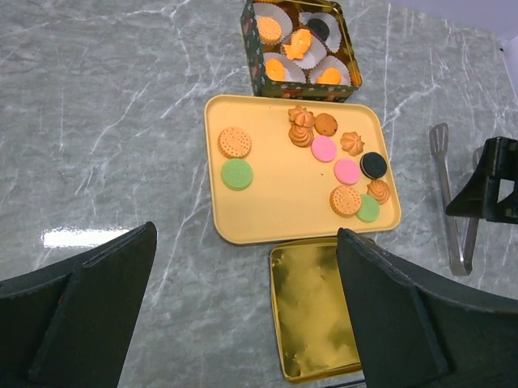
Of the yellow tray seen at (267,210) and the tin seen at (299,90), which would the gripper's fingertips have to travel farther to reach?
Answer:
the tin
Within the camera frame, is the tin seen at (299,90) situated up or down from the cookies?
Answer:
up
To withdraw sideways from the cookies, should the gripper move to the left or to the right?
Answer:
left
